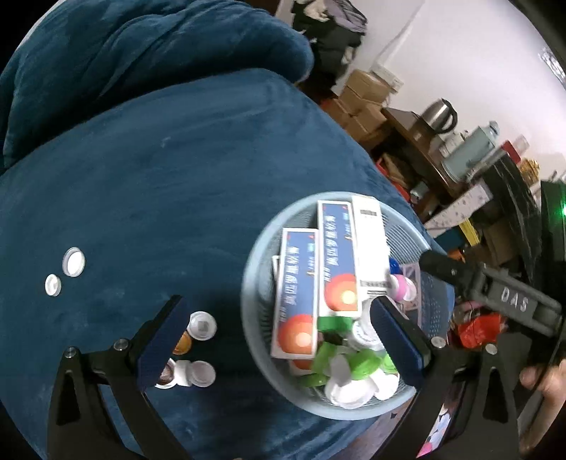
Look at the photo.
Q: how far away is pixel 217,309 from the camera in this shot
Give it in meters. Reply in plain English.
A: 0.229m.
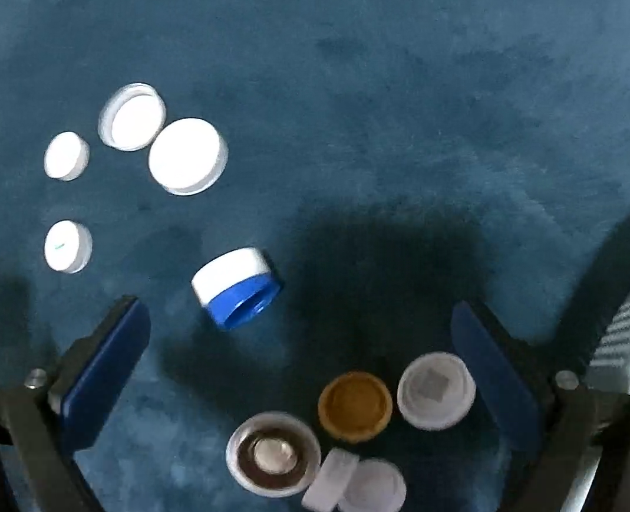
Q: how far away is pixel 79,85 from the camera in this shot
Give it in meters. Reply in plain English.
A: 0.192m.
